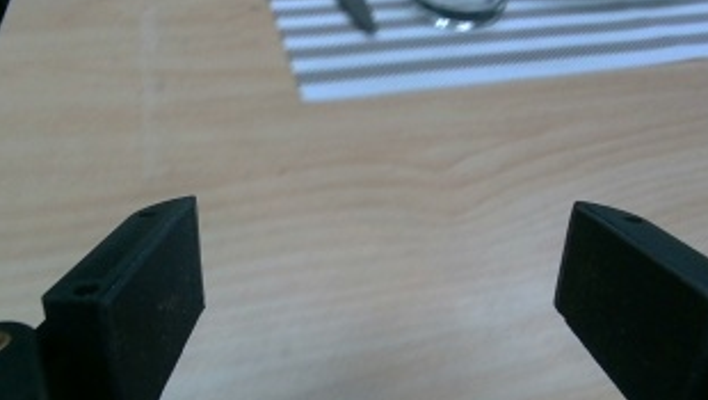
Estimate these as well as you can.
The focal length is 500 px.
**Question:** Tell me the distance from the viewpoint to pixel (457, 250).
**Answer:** I'd estimate 18.8 cm.

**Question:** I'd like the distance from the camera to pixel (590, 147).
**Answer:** I'd say 23.4 cm.

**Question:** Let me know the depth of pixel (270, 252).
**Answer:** Its depth is about 18.1 cm.

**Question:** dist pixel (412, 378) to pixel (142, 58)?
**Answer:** 21.2 cm

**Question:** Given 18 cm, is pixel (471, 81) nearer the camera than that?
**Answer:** nope

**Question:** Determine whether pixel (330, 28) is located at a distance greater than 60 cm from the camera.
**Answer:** nope

